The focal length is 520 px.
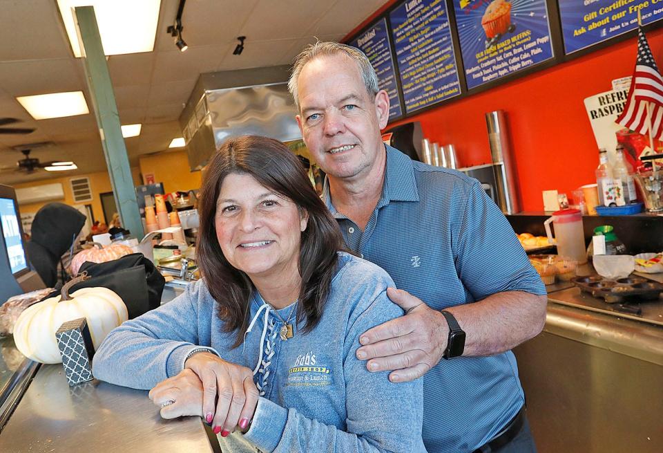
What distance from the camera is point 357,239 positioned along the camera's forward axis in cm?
156

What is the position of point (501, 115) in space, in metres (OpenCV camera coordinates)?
(1.07, -0.70, 3.27)

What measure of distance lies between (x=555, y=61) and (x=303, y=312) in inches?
95.3

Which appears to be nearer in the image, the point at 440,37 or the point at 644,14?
the point at 644,14

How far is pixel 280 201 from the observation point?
117 cm

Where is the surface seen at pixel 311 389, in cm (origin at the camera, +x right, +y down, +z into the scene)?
(-4, 33, 104)

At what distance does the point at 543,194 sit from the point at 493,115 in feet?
1.95

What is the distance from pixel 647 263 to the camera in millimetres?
2150

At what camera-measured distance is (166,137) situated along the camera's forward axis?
9.54 meters

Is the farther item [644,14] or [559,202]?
[559,202]

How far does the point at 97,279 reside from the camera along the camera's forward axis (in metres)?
1.42

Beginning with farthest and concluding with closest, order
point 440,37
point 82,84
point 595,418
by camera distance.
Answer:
point 82,84 > point 440,37 > point 595,418

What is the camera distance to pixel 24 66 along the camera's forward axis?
4258 millimetres

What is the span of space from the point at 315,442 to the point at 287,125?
483 centimetres

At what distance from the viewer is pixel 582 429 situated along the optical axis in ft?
6.72

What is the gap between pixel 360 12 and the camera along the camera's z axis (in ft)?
13.7

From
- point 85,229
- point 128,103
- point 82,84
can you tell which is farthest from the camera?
point 85,229

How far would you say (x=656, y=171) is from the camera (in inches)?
89.1

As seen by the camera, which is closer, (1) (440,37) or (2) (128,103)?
(1) (440,37)

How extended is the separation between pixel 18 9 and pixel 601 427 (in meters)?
3.82

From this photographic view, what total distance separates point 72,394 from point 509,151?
2.97 m

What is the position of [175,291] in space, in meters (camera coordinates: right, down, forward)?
(-0.60, 0.25, 2.00)

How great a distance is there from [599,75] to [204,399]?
259 centimetres
